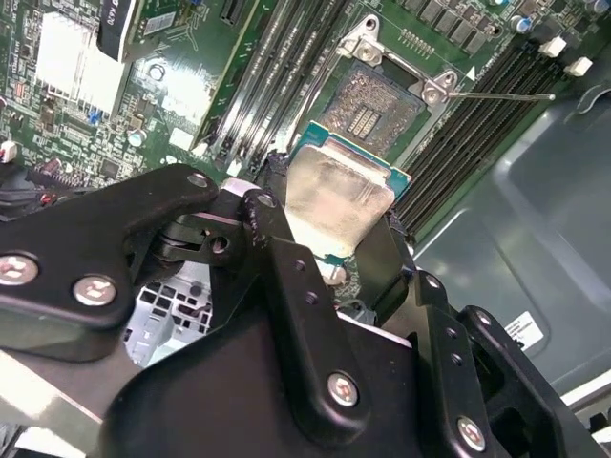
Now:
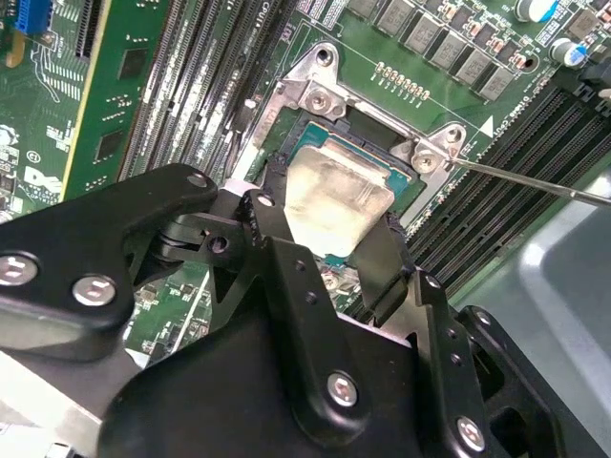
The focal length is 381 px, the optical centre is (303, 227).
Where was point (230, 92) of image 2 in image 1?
[309, 46]
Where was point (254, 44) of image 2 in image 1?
[328, 15]
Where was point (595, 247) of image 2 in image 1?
[540, 155]
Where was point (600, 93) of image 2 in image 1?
[539, 49]
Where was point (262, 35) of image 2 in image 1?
[333, 10]
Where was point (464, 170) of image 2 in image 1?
[456, 103]
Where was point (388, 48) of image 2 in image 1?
[409, 19]
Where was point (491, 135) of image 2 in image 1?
[473, 79]
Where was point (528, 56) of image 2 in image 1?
[496, 27]
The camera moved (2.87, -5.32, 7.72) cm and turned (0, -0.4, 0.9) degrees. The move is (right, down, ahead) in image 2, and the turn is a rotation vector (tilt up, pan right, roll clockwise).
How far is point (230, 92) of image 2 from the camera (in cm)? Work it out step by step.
Same point in image 1: (309, 46)
Lens distortion: small
With the camera's turn undone = (309, 46) rotated by (0, 0.4, -0.9) degrees = (309, 46)
Parallax in x = 309 − 230 = 79 px
Pixels from centre = 309 − 303 = 6 px
Depth = (focal length × move right − pixels from centre × move ahead) / parallax = (381 × 2.87 − 6 × 7.72) / 79 = (1093.47 − 46.32) / 79 = 1047.15 / 79 = 13.3 cm
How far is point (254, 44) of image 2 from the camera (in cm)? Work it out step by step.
Same point in image 1: (328, 15)
Lens distortion: small
With the camera's turn undone = (328, 15) rotated by (0, 0.4, -0.9) degrees = (327, 15)
Parallax in x = 327 − 254 = 73 px
Pixels from centre = 327 − 303 = 24 px
Depth = (focal length × move right − pixels from centre × move ahead) / parallax = (381 × 2.87 − 24 × 7.72) / 73 = (1093.47 − 185.28) / 73 = 908.19 / 73 = 12.4 cm
